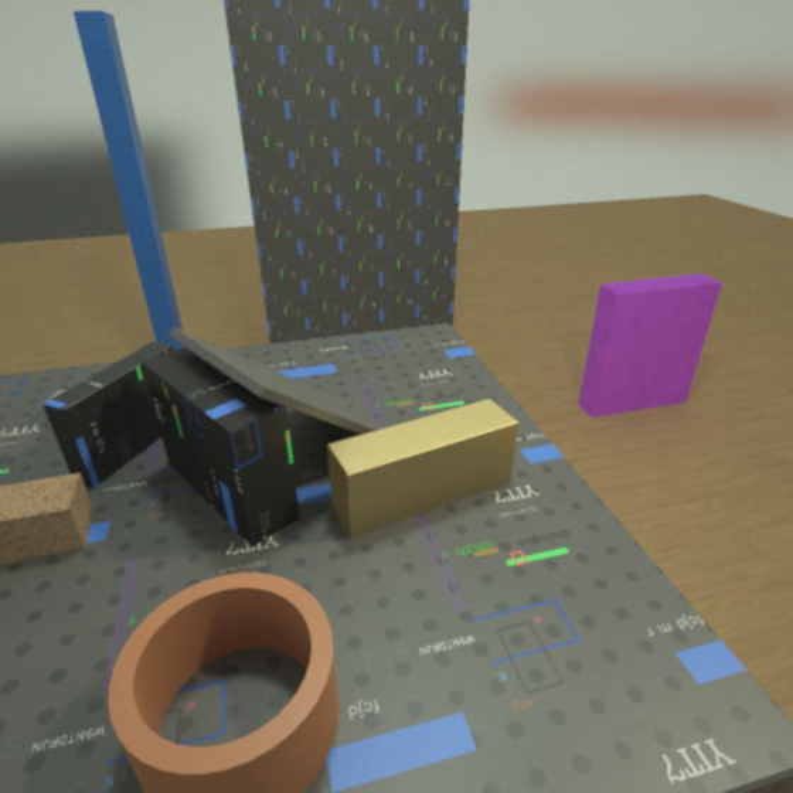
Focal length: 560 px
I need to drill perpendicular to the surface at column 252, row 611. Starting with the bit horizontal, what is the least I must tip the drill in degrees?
0 degrees
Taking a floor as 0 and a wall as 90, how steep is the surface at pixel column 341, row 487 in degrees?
90 degrees
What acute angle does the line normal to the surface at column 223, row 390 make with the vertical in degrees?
0 degrees
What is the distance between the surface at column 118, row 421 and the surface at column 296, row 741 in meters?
0.29 meters
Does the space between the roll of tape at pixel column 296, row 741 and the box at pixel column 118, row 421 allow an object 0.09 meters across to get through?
yep
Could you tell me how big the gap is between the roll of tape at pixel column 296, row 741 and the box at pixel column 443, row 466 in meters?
0.08 meters
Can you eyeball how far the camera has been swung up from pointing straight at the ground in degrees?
59 degrees
